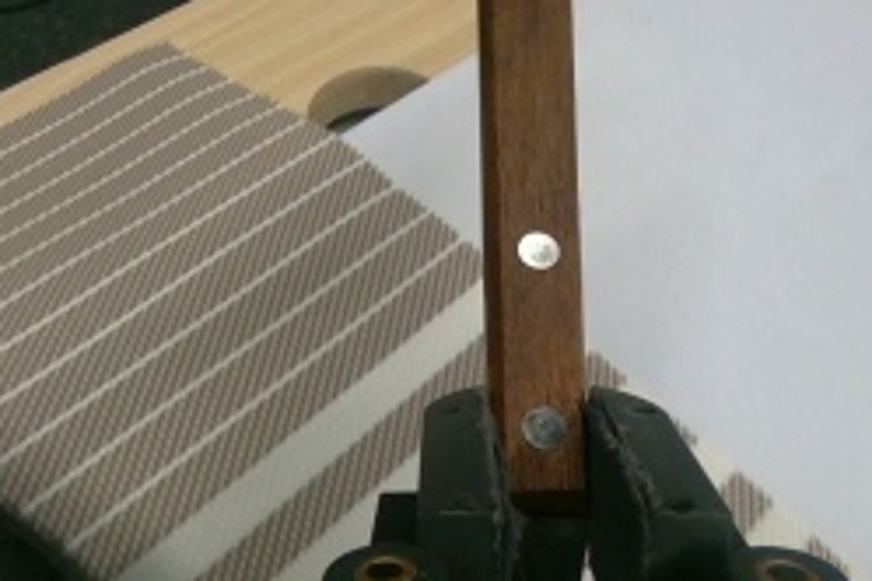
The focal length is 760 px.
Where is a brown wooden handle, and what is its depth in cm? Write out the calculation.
Pixel: (530, 211)
Edge pixels: (483, 251), (578, 248)
Size in the image = √((578 − 483)² + (251 − 248)²) = 95 px
Real size ≈ 1.2 cm
Depth = focal length × real size ÷ size in the image = 760 × 1.2 ÷ 95 = 9.6 cm
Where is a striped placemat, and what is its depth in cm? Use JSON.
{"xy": [141, 316], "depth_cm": 18.4}
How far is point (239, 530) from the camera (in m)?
0.16
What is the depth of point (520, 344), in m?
0.10
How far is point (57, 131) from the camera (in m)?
0.22
